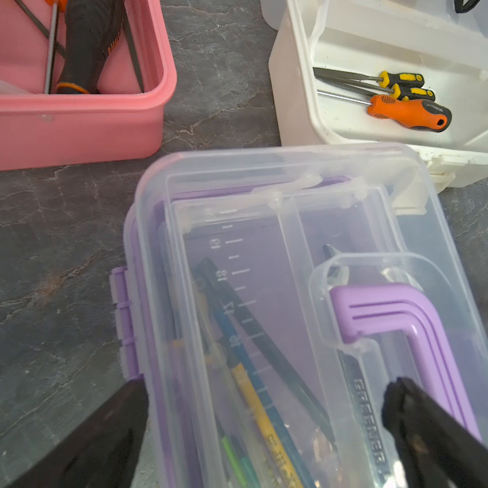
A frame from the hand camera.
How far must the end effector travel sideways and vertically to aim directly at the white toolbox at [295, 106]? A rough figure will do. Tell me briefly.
Go 28 mm right and 78 mm up.
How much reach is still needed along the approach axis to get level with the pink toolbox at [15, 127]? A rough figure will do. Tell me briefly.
About 95 mm along the axis.
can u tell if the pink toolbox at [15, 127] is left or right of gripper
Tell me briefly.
Left!
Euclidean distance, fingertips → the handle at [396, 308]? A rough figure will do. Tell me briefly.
It's 64 mm.
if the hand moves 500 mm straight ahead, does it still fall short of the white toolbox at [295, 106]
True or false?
False
